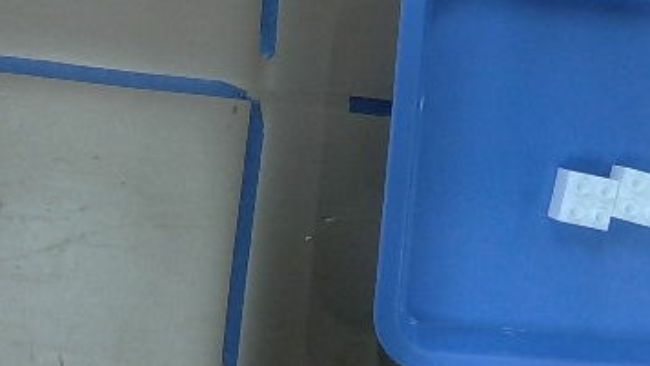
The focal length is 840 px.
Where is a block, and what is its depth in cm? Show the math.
Location: (583, 203)
Endpoints: (553, 193), (612, 205)
Size in the image = √((612 - 553)² + (205 - 193)²) = 60 px
Actual size ≈ 3.6 cm
Depth = focal length · actual size / size in the image = 840 · 3.6 / 60 = 50.4 cm
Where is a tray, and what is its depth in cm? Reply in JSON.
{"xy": [578, 57], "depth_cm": 53.6}
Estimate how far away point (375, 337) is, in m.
0.542
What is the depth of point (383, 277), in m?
0.507
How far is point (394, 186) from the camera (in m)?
0.504
